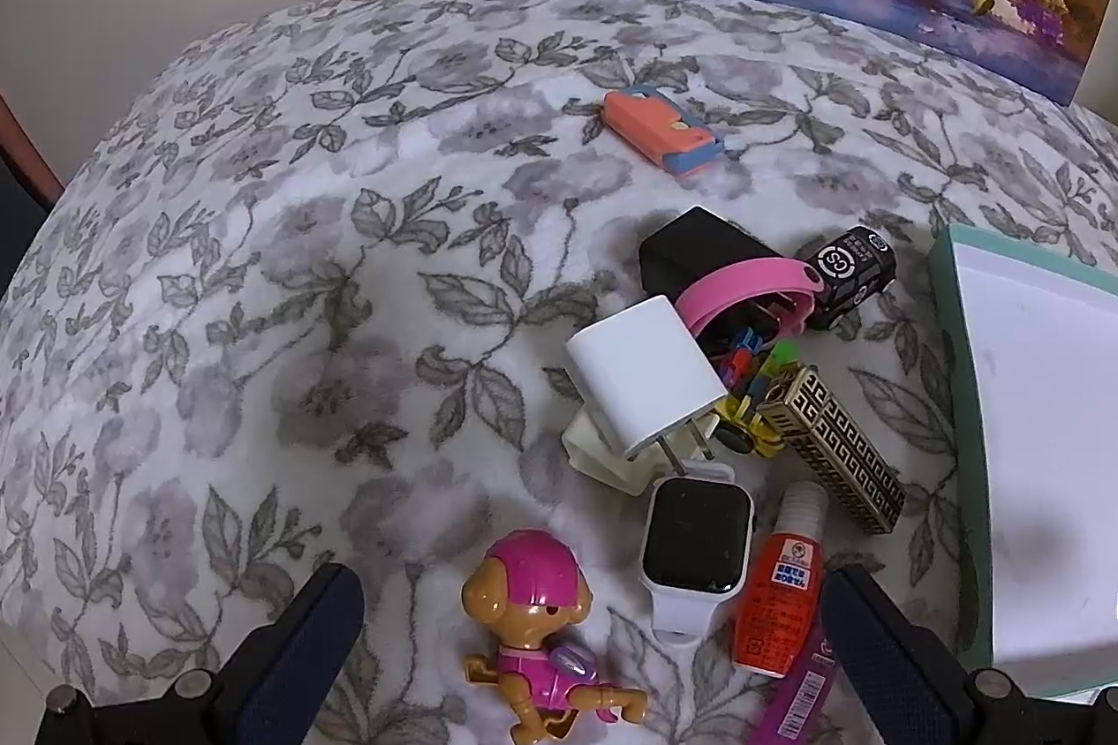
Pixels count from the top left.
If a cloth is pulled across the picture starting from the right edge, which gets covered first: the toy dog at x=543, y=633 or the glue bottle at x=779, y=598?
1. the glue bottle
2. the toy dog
1. the glue bottle
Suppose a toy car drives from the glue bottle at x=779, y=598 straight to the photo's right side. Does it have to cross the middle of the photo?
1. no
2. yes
1. no
